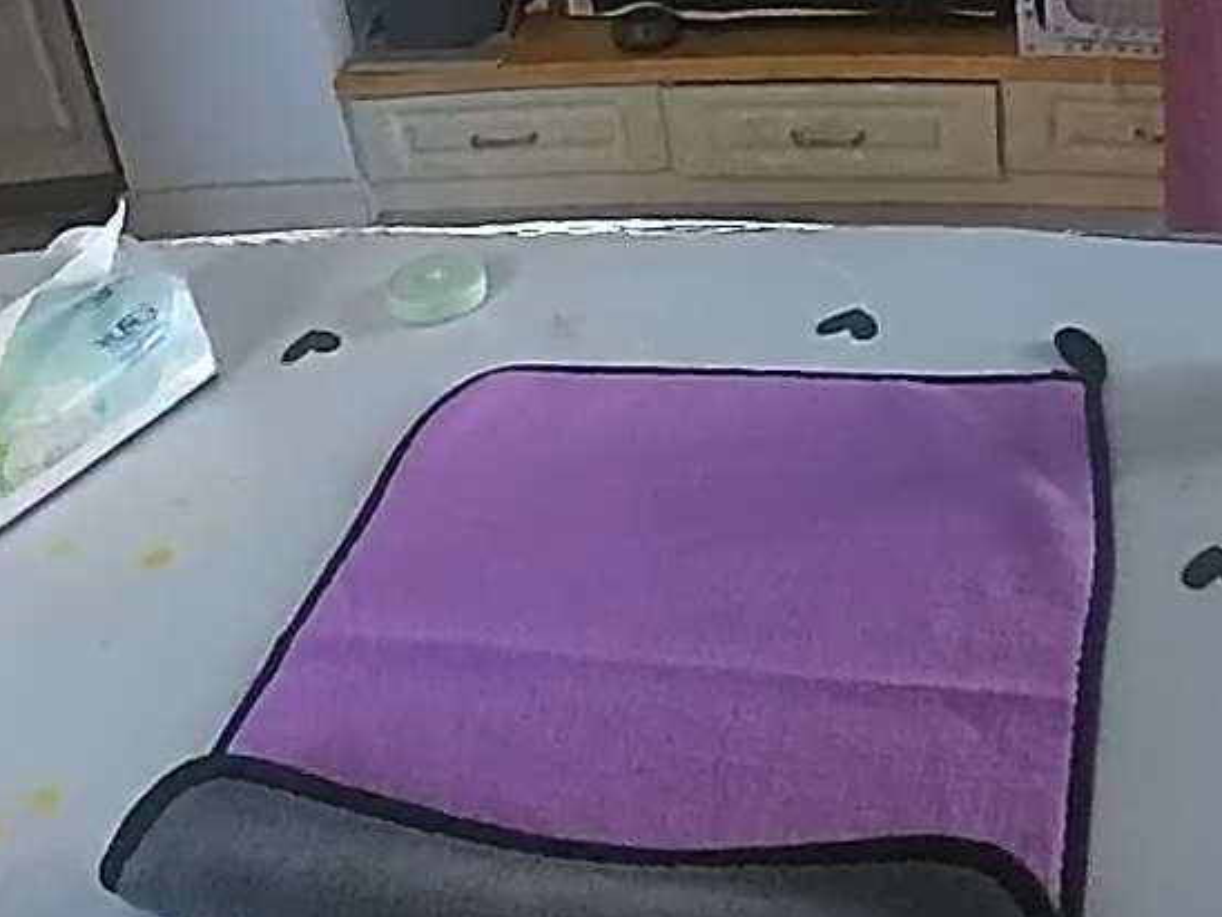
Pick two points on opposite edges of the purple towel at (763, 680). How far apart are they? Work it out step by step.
Physical span ≈ 29.2 cm
Edges: (276, 647), (1088, 702)
Apparent span = sqrt((1088 - 276)^2 + (702 - 647)^2) = 814 px
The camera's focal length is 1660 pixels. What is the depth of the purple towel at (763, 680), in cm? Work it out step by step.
Distance from the camera = focal length * physical span / apparent span = 1660 * 29.2 / 814 = 59.5 cm
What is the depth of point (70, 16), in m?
2.450
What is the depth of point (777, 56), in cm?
224.3
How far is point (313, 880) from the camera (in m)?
0.498
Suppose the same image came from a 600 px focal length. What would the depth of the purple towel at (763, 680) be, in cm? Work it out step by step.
Distance from the camera = focal length * physical span / apparent span = 600 * 29.2 / 814 = 21.5 cm
